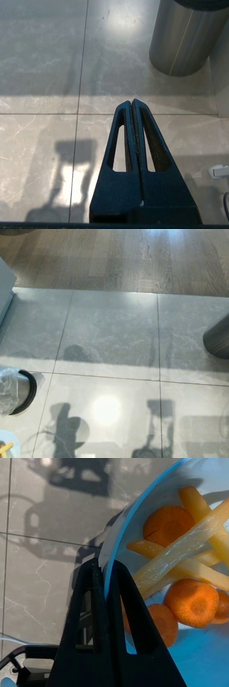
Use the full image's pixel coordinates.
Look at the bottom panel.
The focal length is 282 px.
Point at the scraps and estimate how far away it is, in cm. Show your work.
Location: (192, 602)
Opposite edges: (166, 594), (216, 610)
Size in the image = √((216 − 166)² + (610 − 594)²) = 52 px
Actual size ≈ 2.9 cm
Distance from the camera = focal length × actual size ÷ size in the image = 282 × 2.9 ÷ 52 = 15.7 cm
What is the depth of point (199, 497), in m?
0.150
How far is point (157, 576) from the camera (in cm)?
14.5
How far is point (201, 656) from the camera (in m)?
0.179
